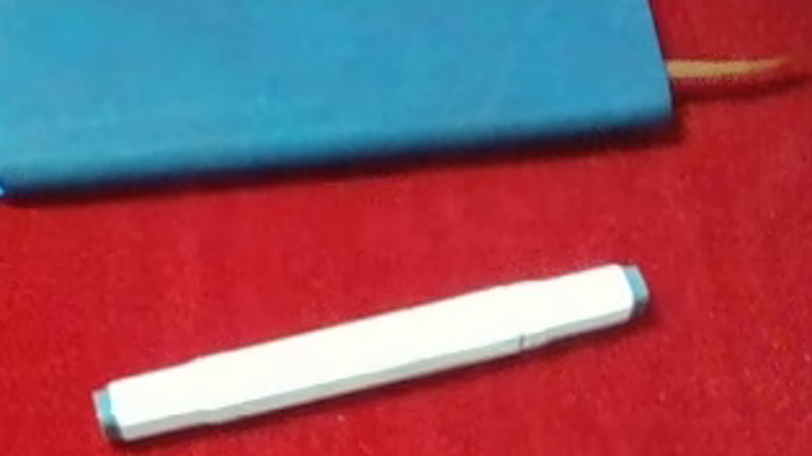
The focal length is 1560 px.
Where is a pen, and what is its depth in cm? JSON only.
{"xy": [372, 349], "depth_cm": 41.7}
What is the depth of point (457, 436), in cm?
41.4
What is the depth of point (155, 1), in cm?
47.5
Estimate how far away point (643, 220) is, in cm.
44.5
